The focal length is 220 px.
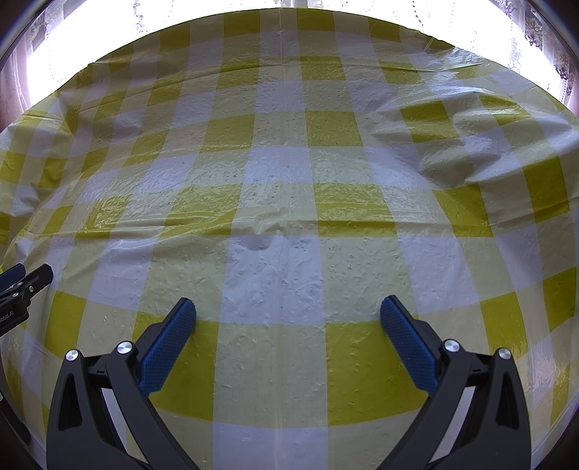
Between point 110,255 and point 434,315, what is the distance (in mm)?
230

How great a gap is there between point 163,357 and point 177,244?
86mm

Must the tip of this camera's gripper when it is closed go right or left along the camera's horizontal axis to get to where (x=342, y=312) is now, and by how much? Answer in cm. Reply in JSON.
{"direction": "right", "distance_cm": 2.7}

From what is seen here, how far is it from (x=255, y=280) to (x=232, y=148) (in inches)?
5.83

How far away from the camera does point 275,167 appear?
18.8 centimetres

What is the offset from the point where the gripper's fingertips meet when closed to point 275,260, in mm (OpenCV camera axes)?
(-10, -23, 3)

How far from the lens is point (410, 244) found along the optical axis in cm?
13.9

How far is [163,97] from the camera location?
9.38 inches

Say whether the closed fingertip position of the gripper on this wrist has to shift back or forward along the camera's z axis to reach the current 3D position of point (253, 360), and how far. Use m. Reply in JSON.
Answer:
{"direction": "back", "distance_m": 0.031}

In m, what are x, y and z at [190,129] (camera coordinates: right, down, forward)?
(-0.121, -0.131, 0.227)

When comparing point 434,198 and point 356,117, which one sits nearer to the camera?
point 434,198

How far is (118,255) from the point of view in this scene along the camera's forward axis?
0.134 metres

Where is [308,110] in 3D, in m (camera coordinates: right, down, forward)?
(0.021, -0.145, 0.224)

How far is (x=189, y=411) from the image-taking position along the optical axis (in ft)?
0.258

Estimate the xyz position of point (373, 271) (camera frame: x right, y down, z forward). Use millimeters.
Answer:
(50, 20, 128)

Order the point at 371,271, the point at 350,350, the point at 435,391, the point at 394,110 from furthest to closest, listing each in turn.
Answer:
the point at 394,110 > the point at 371,271 > the point at 350,350 > the point at 435,391

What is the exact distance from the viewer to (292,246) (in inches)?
5.47

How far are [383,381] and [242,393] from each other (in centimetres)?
7.1

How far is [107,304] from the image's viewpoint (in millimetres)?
110

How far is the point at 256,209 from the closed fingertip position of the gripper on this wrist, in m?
0.067

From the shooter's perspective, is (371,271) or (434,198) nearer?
(371,271)

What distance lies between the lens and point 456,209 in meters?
0.159

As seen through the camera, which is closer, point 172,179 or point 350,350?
point 350,350

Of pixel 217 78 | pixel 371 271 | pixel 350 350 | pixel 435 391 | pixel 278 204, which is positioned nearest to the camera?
pixel 435 391

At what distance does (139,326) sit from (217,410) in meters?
0.068

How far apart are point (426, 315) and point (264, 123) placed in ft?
0.761

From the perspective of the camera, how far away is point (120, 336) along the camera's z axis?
99mm
